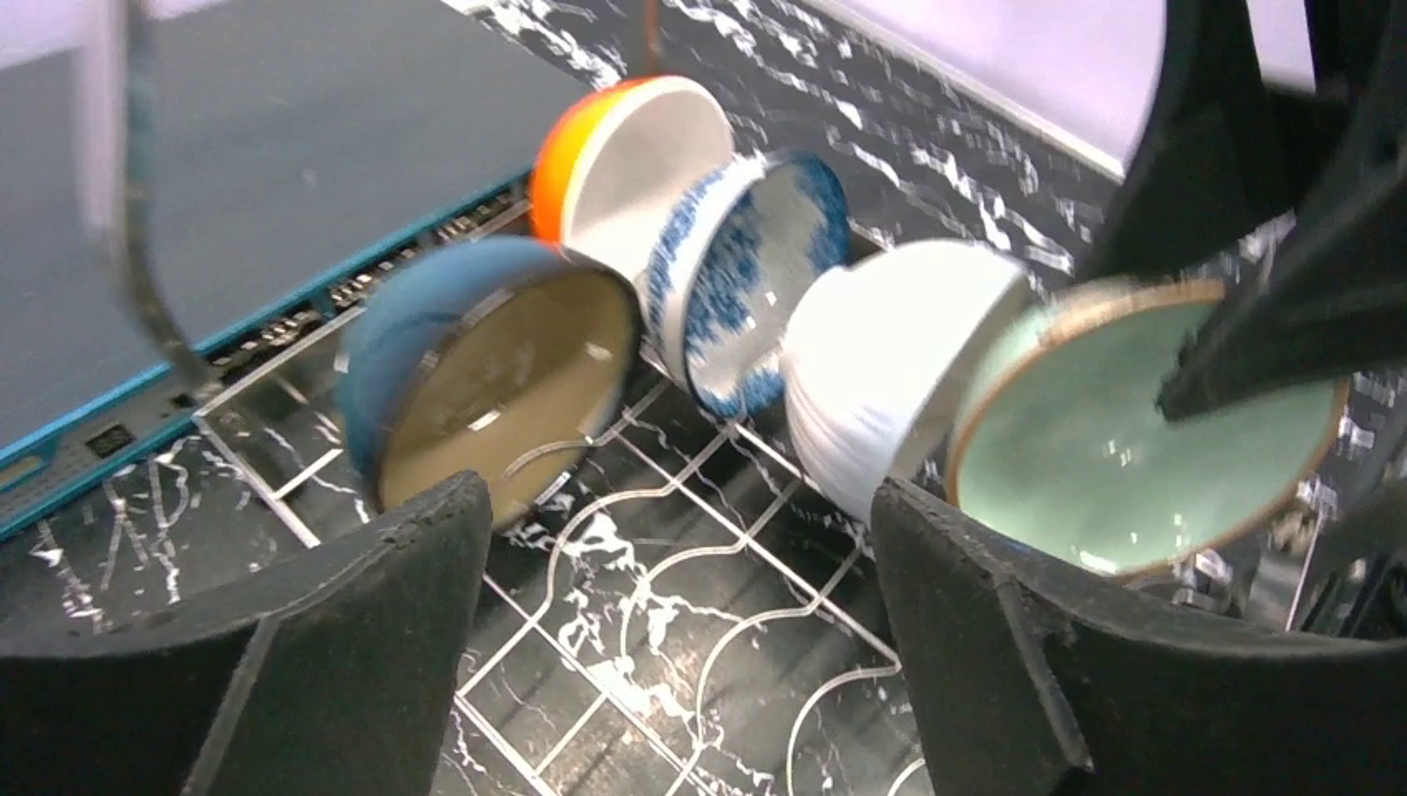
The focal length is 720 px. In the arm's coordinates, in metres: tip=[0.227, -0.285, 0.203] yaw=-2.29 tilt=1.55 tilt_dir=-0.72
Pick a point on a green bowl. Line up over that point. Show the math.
Green bowl: pixel (1125, 490)
Spot straight below the gripper: (634, 726)
Error right in the picture ≈ 0.167 m
Error up in the picture ≈ 0.056 m
Picture right, in the arm's axes = (cos(yaw), sin(yaw)) = (cos(-2.29), sin(-2.29)) = (-0.659, -0.752)
Picture up, in the arm's axes = (-sin(yaw), cos(yaw)) = (0.752, -0.659)
Move = error right × picture right + error up × picture up = 0.167 × (-0.659, -0.752) + 0.056 × (0.752, -0.659) = (-0.068, -0.162) m
Goal = tip + move = (0.227, -0.285) + (-0.068, -0.162) = (0.159, -0.447) m
Length of the move = √((-0.068)² + (-0.162)²) = 0.176 m
Already lined up (within 0.02 m)? 0.176 ≥ 0.02, so no
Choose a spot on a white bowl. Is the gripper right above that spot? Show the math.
White bowl: pixel (896, 324)
Spot straight below the gripper: (634, 726)
Error right in the picture ≈ 0.080 m
Error up in the picture ≈ 0.102 m
Picture right, in the arm's axes = (cos(yaw), sin(yaw)) = (cos(-2.29), sin(-2.29)) = (-0.659, -0.752)
Picture up, in the arm's axes = (-sin(yaw), cos(yaw)) = (0.752, -0.659)
Move = error right × picture right + error up × picture up = 0.080 × (-0.659, -0.752) + 0.102 × (0.752, -0.659) = (0.024, -0.127) m
Goal = tip + move = (0.227, -0.285) + (0.024, -0.127) = (0.251, -0.412) m
Length of the move = √(0.024² + (-0.127)²) = 0.129 m
Lined up (within 0.02 m)? 0.129 ≥ 0.02, so no
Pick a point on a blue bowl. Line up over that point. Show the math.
Blue bowl: pixel (754, 236)
Spot straight below the gripper: (634, 726)
Error right in the picture ≈ 0.043 m
Error up in the picture ≈ 0.207 m
Picture right, in the arm's axes = (cos(yaw), sin(yaw)) = (cos(-2.29), sin(-2.29)) = (-0.659, -0.752)
Picture up, in the arm's axes = (-sin(yaw), cos(yaw)) = (0.752, -0.659)
Move = error right × picture right + error up × picture up = 0.043 × (-0.659, -0.752) + 0.207 × (0.752, -0.659) = (0.127, -0.169) m
Goal = tip + move = (0.227, -0.285) + (0.127, -0.169) = (0.354, -0.454) m
Length of the move = √(0.127² + (-0.169)²) = 0.211 m
Already lined up (within 0.02 m)? 0.211 ≥ 0.02, so no
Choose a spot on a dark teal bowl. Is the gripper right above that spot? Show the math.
Dark teal bowl: pixel (490, 347)
Spot straight below the gripper: (634, 726)
Error right in the picture ≈ -0.065 m
Error up in the picture ≈ 0.106 m
Picture right, in the arm's axes = (cos(yaw), sin(yaw)) = (cos(-2.29), sin(-2.29)) = (-0.659, -0.752)
Picture up, in the arm's axes = (-sin(yaw), cos(yaw)) = (0.752, -0.659)
Move = error right × picture right + error up × picture up = -0.065 × (-0.659, -0.752) + 0.106 × (0.752, -0.659) = (0.123, -0.021) m
Goal = tip + move = (0.227, -0.285) + (0.123, -0.021) = (0.350, -0.306) m
Length of the move = √(0.123² + (-0.021)²) = 0.125 m
Lined up (within 0.02 m)? 0.125 ≥ 0.02, so no
